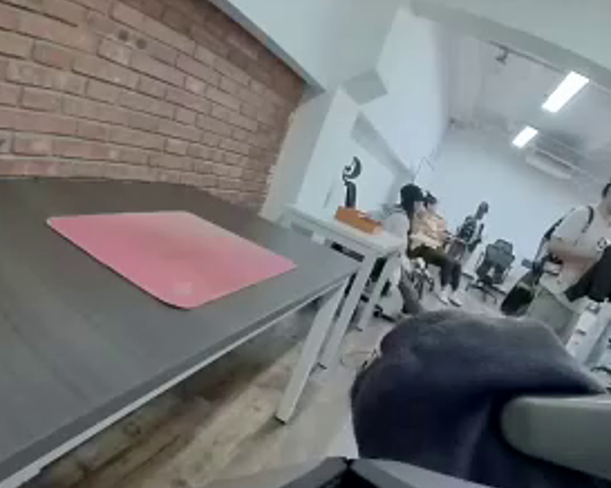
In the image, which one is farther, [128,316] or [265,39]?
[265,39]

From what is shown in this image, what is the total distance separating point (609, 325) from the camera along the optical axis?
3.652 m

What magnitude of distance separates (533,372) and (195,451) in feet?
4.058

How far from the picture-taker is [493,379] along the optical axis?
0.120 meters

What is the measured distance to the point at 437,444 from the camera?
0.414 ft

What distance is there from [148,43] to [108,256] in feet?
2.628

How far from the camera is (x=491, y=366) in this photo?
12.4 cm

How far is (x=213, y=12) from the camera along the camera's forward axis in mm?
1143

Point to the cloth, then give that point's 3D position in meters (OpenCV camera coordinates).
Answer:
(450, 392), at (0.063, 0.064, 0.129)

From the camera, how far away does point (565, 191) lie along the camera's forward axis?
460.1 cm

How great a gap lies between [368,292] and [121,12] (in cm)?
220.0

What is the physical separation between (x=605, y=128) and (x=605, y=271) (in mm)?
3913

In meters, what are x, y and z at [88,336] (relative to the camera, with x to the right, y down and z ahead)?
(-0.254, 0.100, 0.352)

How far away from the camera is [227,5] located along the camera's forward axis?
1.059 meters

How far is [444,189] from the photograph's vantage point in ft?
17.426

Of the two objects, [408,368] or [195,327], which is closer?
[408,368]

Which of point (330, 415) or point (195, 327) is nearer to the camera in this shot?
point (195, 327)

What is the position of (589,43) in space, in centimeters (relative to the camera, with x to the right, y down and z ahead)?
(141.0, -110.6, 130.4)
